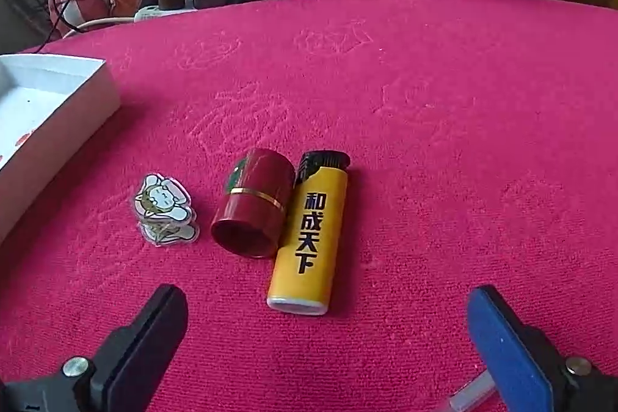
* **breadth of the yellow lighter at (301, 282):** 2.3 centimetres
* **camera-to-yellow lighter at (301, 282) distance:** 13.6 centimetres
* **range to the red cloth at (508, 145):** 18.9 centimetres
